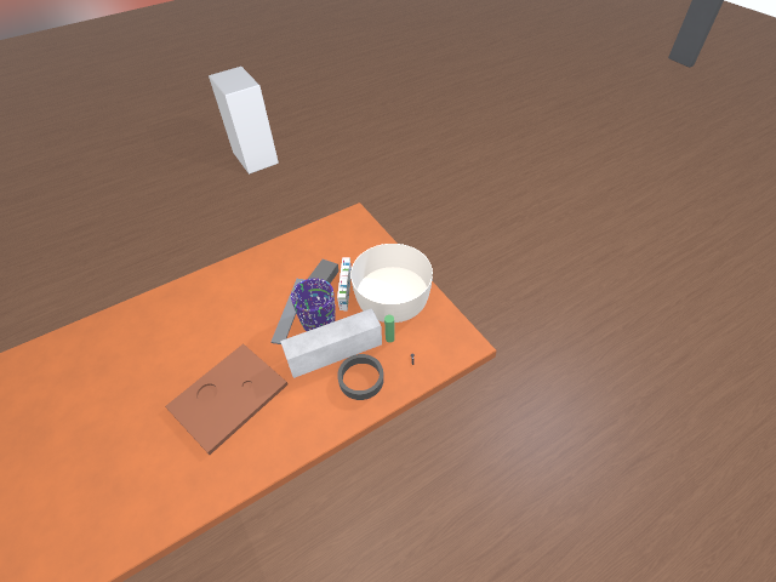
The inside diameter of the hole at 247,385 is 21 mm.
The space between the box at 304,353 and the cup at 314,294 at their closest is 26 mm.
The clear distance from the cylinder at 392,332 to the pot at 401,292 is 24 mm.
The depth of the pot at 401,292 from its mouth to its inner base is 72 mm.
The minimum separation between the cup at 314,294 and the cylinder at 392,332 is 115 mm.
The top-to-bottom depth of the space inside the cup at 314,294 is 84 mm.
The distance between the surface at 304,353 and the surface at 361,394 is 137 mm.
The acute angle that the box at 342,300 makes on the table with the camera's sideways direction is 88°.
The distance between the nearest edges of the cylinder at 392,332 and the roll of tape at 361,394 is 60 mm.
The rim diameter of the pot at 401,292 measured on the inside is 179 mm.
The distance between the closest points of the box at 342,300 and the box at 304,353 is 68 mm.
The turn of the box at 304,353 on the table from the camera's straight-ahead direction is 68°.
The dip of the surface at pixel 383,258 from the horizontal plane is 83°.
